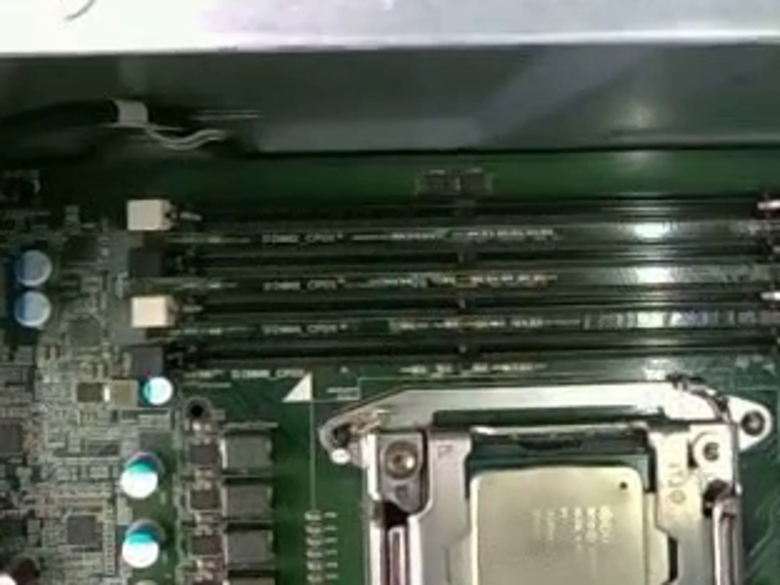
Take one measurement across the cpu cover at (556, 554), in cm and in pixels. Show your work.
Physical size ≈ 8.3 cm
Edge pixels: (370, 560), (744, 548)
Size in pixels = √((744 − 370)² + (560 − 548)²) = 374 px
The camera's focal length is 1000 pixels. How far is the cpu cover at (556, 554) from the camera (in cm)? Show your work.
Depth = focal length × physical size ÷ size in pixels = 1000 × 8.3 ÷ 374 = 22.2 cm
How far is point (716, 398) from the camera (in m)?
0.22
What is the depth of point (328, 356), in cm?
22.3
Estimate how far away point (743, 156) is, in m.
0.22
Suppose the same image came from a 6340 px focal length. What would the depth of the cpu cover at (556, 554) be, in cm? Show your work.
Depth = focal length × physical size ÷ size in pixels = 6340 × 8.3 ÷ 374 = 140.7 cm
